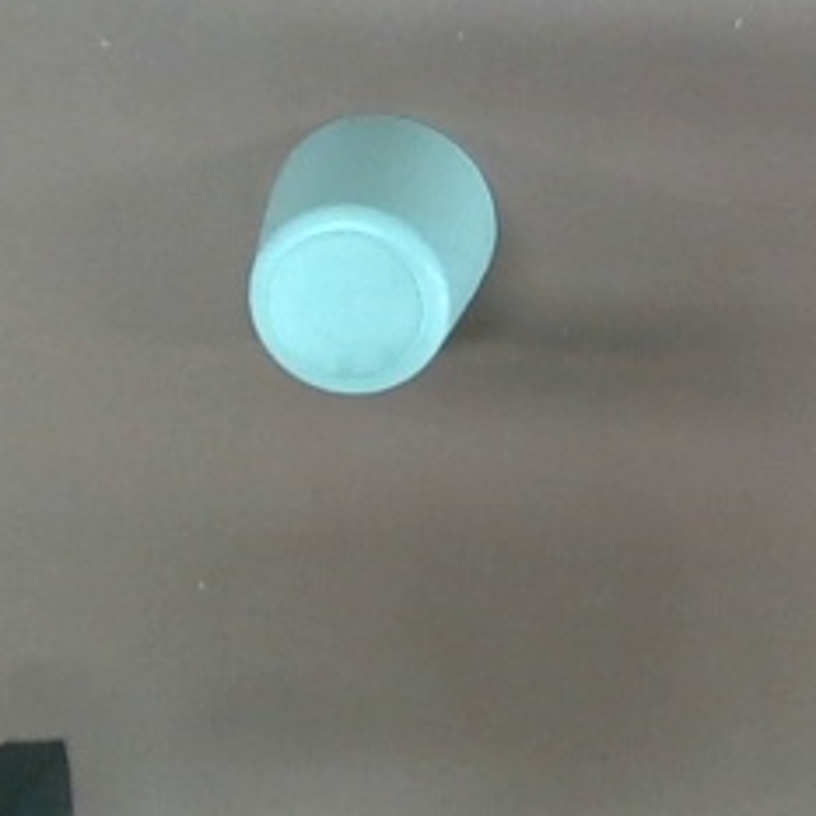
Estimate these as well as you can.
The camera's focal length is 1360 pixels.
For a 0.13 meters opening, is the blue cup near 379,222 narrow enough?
yes
